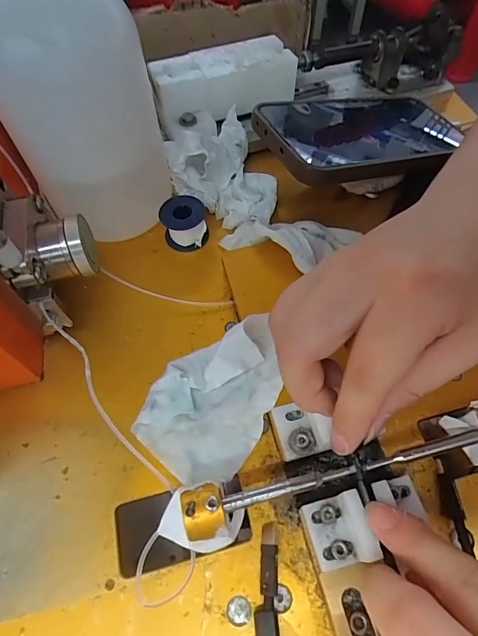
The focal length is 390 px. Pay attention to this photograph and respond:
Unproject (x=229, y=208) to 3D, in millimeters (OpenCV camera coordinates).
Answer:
(-6, -75, 268)

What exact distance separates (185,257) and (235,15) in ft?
0.74

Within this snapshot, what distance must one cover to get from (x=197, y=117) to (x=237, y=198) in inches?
2.75

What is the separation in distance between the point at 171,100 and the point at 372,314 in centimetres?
22.8

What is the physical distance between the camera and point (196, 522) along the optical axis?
14.6 centimetres

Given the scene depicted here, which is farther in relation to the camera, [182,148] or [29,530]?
[182,148]

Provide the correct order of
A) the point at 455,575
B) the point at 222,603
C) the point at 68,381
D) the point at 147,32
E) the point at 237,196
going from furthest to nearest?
1. the point at 147,32
2. the point at 237,196
3. the point at 68,381
4. the point at 222,603
5. the point at 455,575

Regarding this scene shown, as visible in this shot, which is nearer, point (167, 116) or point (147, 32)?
point (167, 116)

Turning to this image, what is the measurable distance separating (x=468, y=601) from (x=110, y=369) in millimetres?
186

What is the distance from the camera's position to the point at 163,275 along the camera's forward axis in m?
0.26

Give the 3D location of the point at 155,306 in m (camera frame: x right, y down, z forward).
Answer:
(-0.051, -0.007, 0.238)

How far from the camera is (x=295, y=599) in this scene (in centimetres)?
16.6

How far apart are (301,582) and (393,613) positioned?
6.5 cm

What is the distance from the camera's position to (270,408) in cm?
19.5

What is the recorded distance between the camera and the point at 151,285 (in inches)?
10.18

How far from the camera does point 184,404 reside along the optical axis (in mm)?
202

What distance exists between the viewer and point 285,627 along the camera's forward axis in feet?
0.53

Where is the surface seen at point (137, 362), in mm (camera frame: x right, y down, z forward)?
(-59, 26, 225)

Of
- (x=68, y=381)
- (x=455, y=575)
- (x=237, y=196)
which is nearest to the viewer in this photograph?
(x=455, y=575)

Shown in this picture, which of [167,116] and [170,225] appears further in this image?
[167,116]

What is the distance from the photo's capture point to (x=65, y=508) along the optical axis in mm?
187

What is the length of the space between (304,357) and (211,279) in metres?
0.12

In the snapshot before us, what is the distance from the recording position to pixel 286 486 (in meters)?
0.16
